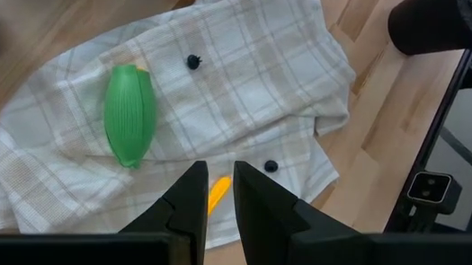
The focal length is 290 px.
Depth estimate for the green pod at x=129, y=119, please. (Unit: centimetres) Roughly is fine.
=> 25
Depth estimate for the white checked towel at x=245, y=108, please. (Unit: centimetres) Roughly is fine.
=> 33
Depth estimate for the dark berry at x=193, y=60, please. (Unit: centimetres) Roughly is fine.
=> 30
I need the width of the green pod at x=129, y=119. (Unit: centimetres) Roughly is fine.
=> 4
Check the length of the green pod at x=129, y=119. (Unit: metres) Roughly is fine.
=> 0.09
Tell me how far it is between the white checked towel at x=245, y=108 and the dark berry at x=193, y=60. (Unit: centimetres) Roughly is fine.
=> 8
